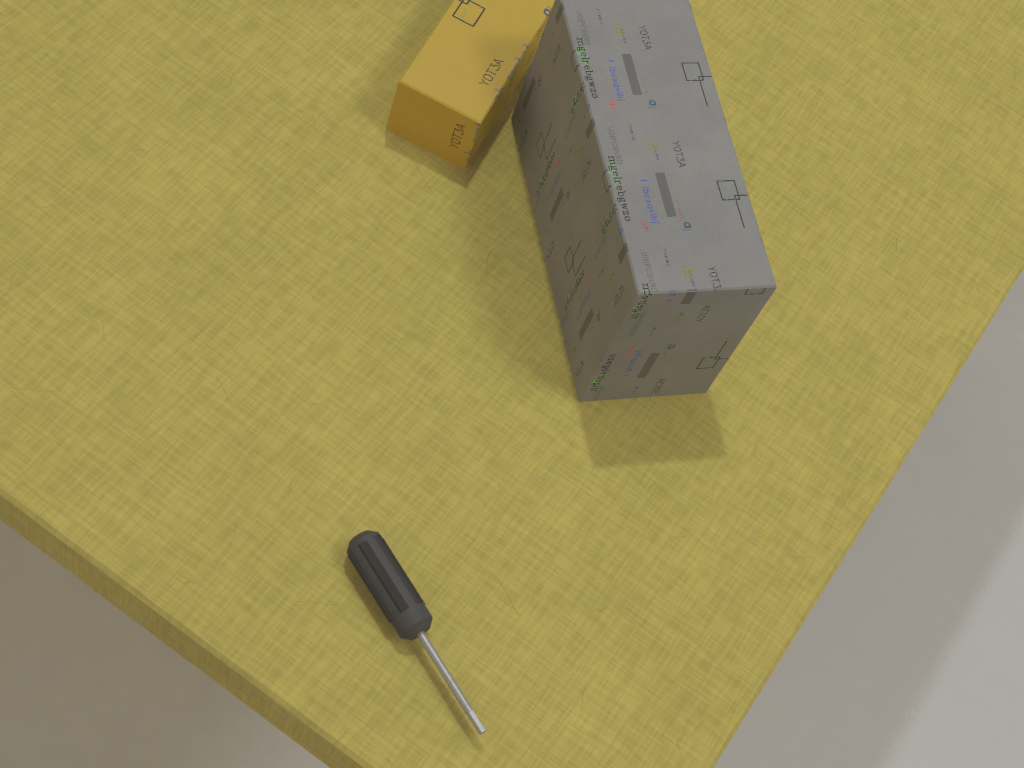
<question>What depth does the camera see the box at <638, 199> at in m?</question>
<answer>0.751 metres from the camera.</answer>
<question>Kindly provide the distance between the screwdriver at <401, 603> and the box at <638, 199>. I need it in m.</question>
<answer>0.200 metres</answer>
<question>The screwdriver at <401, 603> — depth in m?</question>
<answer>Around 0.722 metres.</answer>
<question>How far away does pixel <955, 466> sit from the point where this was shot in m?</question>
<answer>Approximately 1.619 metres.</answer>
<question>From the camera, how far is pixel <675, 313> in m?</question>
<answer>Close to 0.749 metres.</answer>
<question>Estimate how far from the lens pixel <820, 241> is. I need it in m.</question>
<answer>Looks like 0.889 metres.</answer>
<question>For this image, is pixel <751, 540> less than 0.6 metres away from the camera? Answer yes or no.</question>
<answer>no</answer>
